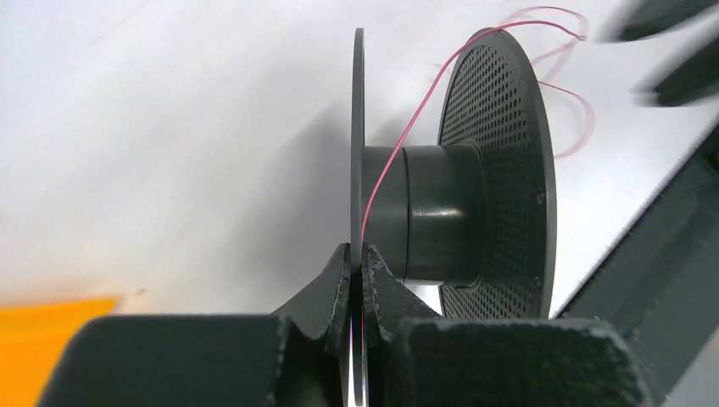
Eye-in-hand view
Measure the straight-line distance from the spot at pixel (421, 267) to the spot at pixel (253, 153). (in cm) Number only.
18.8
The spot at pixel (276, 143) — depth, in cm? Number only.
30.9
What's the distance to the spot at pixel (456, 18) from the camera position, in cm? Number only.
34.1
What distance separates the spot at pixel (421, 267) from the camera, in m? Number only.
0.182
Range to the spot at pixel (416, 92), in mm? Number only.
330
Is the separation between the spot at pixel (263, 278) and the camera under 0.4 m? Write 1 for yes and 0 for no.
1
